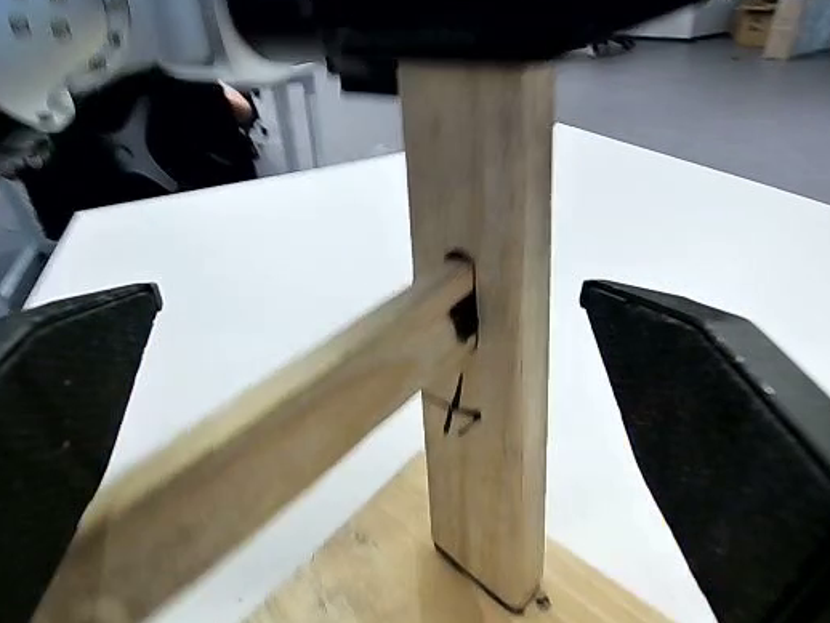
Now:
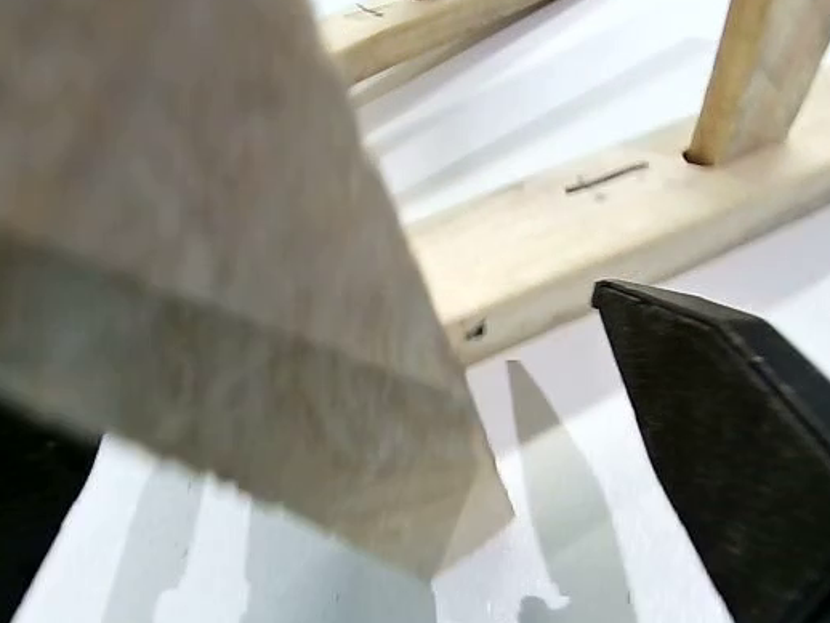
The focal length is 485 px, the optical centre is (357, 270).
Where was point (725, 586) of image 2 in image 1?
on the gripper
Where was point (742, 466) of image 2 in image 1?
on the gripper
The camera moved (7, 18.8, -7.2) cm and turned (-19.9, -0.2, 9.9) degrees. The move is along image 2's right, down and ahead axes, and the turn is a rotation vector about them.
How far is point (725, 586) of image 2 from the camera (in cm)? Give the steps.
Same point in image 1: it moves with the camera, so can't triangulate
Depth by eye ≈ 6.2 cm
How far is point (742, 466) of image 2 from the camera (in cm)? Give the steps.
Same point in image 1: it moves with the camera, so can't triangulate
Depth by eye ≈ 6.1 cm
